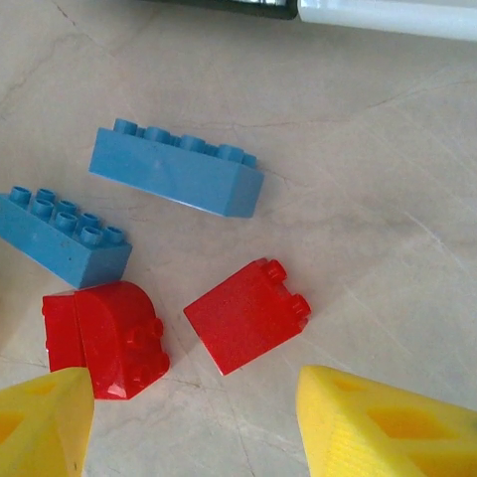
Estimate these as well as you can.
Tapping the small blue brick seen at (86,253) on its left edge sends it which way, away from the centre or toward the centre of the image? toward the centre
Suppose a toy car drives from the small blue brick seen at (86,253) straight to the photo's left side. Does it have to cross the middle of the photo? no
